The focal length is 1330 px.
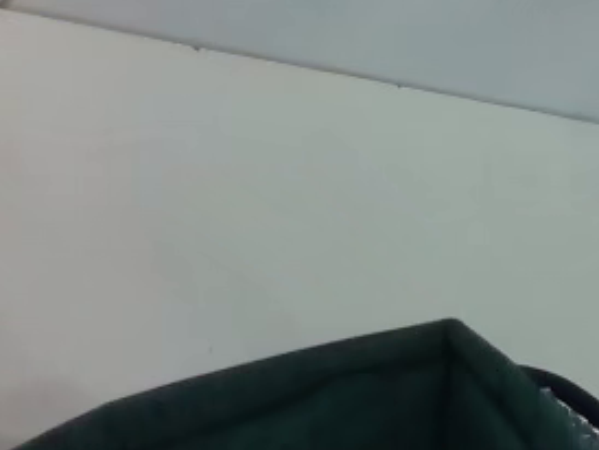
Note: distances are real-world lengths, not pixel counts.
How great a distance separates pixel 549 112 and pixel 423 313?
0.224 meters

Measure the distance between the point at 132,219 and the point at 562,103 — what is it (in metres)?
0.342

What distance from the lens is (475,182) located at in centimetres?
64.7

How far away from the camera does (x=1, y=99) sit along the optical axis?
1.476 ft

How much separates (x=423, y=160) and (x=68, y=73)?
0.653ft

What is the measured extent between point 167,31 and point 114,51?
0.026 metres

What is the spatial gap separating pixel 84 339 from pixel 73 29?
12.7 centimetres

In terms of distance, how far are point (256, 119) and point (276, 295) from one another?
0.084m

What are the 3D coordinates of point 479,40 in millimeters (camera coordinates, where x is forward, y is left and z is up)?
(620, -84, 86)

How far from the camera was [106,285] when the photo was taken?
1.449ft

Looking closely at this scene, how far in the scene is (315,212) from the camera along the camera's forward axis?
542 mm

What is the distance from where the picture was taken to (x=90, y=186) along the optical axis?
0.459 meters

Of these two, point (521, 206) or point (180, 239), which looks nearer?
point (180, 239)

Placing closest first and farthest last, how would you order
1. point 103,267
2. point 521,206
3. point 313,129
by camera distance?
1. point 103,267
2. point 313,129
3. point 521,206

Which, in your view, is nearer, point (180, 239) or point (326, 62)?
point (180, 239)

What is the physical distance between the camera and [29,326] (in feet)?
1.349

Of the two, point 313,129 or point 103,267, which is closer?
point 103,267

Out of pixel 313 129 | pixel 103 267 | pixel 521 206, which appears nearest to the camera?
pixel 103 267

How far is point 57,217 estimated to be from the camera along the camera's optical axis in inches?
17.37

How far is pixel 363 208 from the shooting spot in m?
0.568

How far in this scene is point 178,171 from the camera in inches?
19.50

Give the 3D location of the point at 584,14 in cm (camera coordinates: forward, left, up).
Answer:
(63.4, -13.6, 10.1)

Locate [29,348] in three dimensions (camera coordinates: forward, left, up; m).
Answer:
(0.407, 0.080, -0.037)
